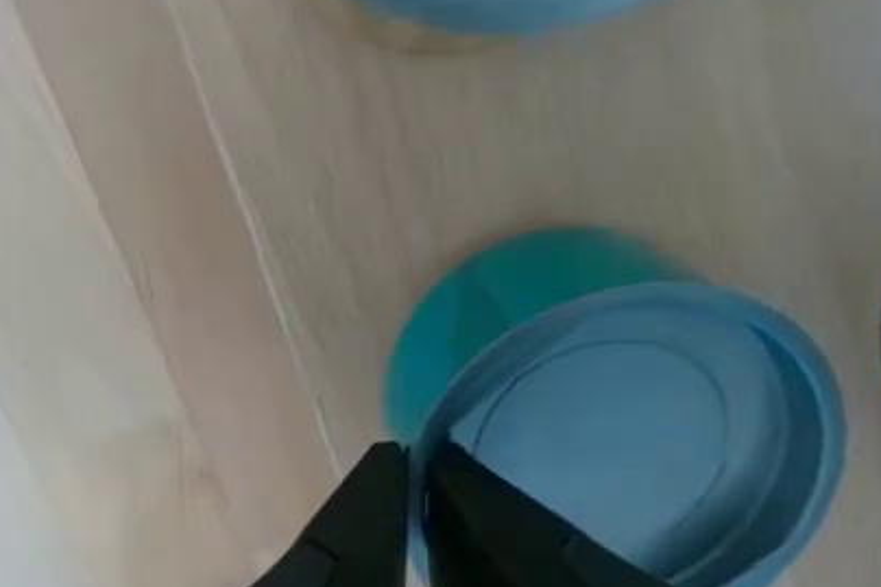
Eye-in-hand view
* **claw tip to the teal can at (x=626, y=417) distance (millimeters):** 37
